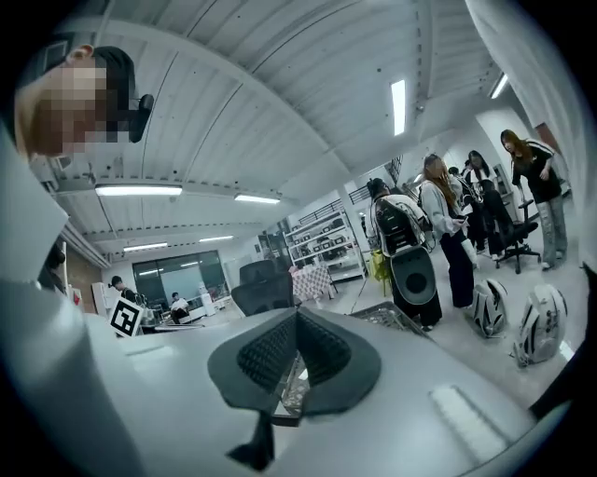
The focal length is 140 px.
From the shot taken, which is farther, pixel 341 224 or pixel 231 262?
pixel 231 262

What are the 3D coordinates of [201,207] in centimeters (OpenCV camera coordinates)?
(-219.7, -69.8, 279.3)

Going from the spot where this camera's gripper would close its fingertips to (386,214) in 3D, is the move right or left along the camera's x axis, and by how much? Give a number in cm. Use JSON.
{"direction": "right", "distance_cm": 70.6}

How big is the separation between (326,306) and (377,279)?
3.466ft

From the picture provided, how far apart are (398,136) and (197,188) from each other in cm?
434.6

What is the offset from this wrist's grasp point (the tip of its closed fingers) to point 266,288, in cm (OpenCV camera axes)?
(-25.4, 35.4, 97.5)

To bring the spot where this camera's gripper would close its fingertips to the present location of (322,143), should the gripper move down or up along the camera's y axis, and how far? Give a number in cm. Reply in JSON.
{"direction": "up", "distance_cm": 161.9}

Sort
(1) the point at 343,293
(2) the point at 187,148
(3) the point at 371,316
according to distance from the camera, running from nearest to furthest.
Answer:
(3) the point at 371,316 < (2) the point at 187,148 < (1) the point at 343,293

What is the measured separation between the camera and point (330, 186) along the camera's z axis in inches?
154.86

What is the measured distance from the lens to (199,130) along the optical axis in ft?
4.04

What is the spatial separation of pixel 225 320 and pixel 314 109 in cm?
504.1

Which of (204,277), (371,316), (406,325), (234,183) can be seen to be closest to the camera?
(406,325)

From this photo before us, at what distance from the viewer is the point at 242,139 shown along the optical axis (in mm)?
1647

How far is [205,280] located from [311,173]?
4888 millimetres

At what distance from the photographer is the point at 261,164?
233.0cm

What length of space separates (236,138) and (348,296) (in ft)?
10.62

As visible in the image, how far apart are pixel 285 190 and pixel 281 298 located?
3.06 meters

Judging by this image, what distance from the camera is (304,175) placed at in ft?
10.61

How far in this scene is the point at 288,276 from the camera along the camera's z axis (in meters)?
1.16

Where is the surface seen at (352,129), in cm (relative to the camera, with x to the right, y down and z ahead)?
(94.9, -194.2, 204.6)

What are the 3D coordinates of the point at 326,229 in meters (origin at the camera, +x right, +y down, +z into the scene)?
(0.739, -0.226, 3.764)

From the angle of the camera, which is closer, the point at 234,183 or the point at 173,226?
the point at 234,183

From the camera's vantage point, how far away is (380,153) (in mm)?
3043

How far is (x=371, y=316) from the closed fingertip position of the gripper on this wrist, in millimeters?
826

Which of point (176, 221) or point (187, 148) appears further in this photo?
point (176, 221)

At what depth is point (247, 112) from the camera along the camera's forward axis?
1.28 meters

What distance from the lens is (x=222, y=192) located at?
2.45 m
